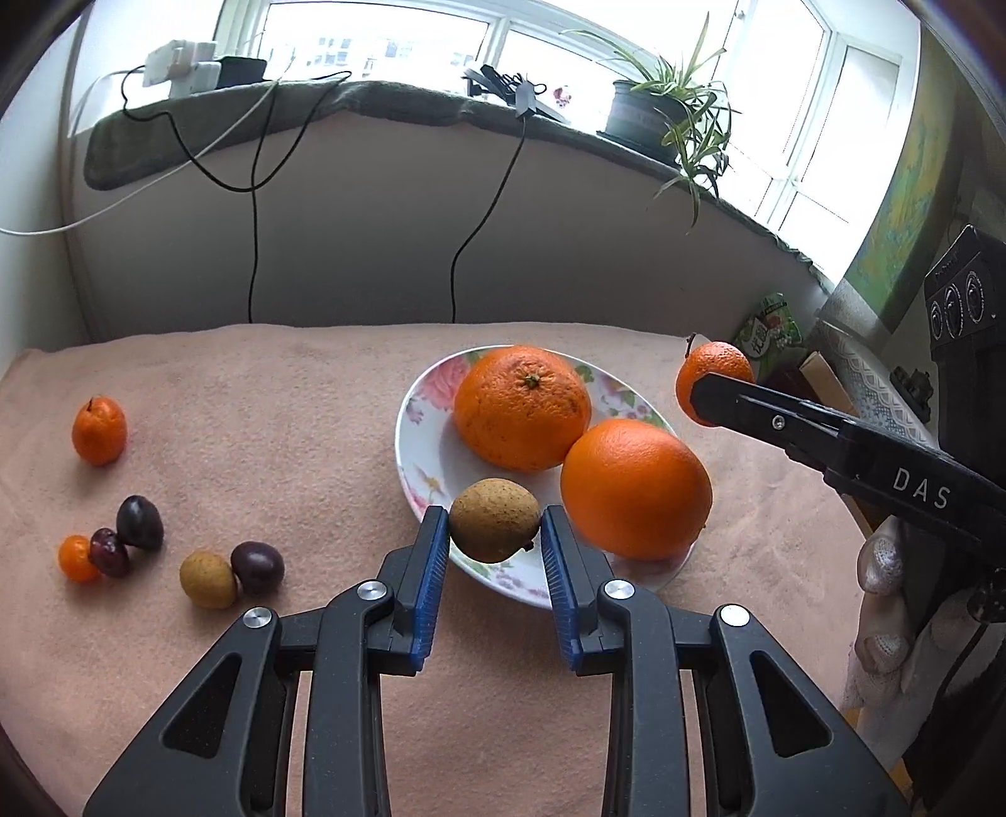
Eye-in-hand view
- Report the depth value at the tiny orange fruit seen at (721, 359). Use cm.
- Approximately 14.0 cm
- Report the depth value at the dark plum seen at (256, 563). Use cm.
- Approximately 13.0 cm
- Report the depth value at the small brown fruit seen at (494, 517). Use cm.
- Approximately 11.2 cm
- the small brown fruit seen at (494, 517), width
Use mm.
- Approximately 28 mm
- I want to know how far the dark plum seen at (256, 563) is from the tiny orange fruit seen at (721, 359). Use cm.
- Approximately 21.1 cm
